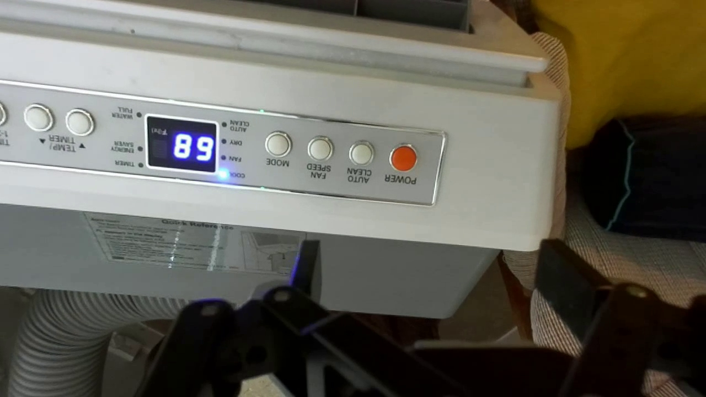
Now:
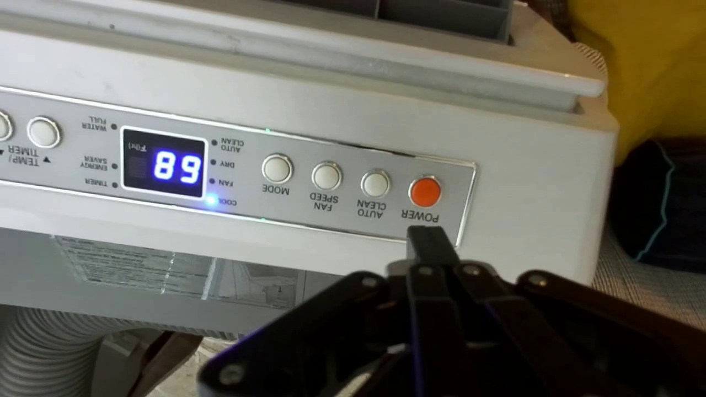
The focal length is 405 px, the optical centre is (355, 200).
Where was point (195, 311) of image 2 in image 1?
[204, 283]
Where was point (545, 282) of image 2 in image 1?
on the gripper
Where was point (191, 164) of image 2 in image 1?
[205, 144]
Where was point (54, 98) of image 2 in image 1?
[88, 93]
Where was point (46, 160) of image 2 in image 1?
[81, 146]
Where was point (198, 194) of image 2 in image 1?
[212, 169]
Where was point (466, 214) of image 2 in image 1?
[439, 175]
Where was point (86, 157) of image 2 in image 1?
[115, 142]
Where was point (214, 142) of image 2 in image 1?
[224, 124]
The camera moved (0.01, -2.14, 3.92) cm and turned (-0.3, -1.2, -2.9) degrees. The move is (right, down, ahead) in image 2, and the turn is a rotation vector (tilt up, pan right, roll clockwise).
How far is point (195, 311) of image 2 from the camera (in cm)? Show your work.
Same point in image 1: (204, 283)
Lens distortion: small
With the camera's turn undone = (204, 283) rotated by (0.3, 1.2, 2.9) degrees = (210, 273)
Parallax in y = 273 - 311 = -38 px
Pixels from centre = 273 - 200 = 73 px
Depth = (focal length * move down - pixels from centre * move ahead) / parallax = (405 * (-2.14) - 73 * 3.92) / (-38) = (-866.7 - 286.16) / (-38) = -1152.86 / (-38) = 30.3 cm
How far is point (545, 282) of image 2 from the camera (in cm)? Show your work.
Same point in image 1: it moves with the camera, so can't triangulate
Depth by eye ~ 11.8 cm
